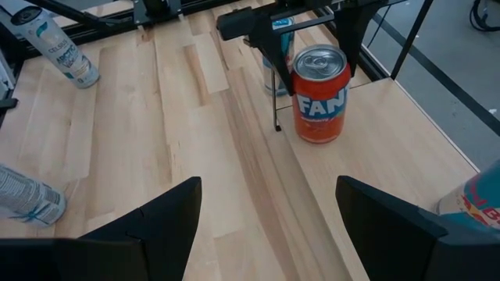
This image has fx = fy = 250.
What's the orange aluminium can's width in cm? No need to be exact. I'd say 6 centimetres.
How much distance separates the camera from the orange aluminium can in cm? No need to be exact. It's 26 centimetres away.
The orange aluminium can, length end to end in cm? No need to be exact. My estimate is 12 centimetres.
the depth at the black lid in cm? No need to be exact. Somewhere near 43 centimetres.
